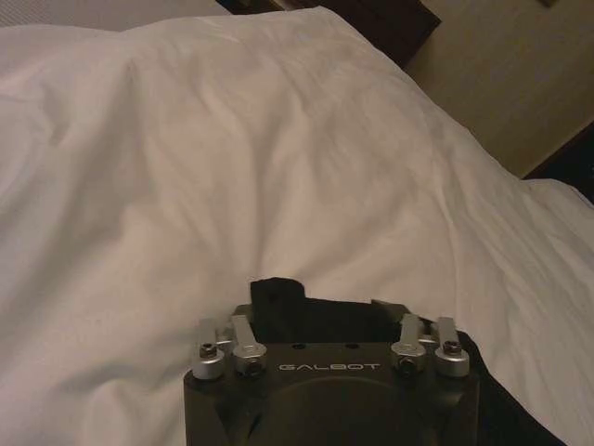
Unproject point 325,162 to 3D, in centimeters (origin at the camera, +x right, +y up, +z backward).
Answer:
(2.4, 6.3, -35.0)

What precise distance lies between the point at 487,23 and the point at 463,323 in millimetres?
3175

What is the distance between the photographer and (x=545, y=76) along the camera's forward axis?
2.838 metres

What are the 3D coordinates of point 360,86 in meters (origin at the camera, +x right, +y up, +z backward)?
(0.114, 0.264, -0.684)

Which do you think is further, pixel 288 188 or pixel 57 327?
pixel 288 188

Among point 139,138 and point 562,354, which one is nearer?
point 139,138

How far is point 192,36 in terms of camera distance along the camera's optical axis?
1.274 feet

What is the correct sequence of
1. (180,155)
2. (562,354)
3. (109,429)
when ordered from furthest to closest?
(562,354), (180,155), (109,429)

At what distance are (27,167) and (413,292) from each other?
10.09 inches

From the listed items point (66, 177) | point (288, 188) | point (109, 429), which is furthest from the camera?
point (288, 188)

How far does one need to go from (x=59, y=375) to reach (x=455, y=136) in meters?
1.006

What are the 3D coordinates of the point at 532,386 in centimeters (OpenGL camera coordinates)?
(20.2, -13.8, -31.7)

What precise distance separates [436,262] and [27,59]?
0.347m

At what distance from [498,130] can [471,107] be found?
0.322 meters

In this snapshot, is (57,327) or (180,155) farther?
(180,155)

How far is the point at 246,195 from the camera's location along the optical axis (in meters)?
0.246

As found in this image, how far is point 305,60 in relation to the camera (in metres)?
0.602

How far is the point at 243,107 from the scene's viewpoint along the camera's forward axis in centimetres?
32.0

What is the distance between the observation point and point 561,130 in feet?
9.887

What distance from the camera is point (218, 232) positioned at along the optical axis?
0.694ft

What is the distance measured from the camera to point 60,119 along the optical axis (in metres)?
0.185

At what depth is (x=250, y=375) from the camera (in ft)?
0.413

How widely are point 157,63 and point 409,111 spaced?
1.948 feet
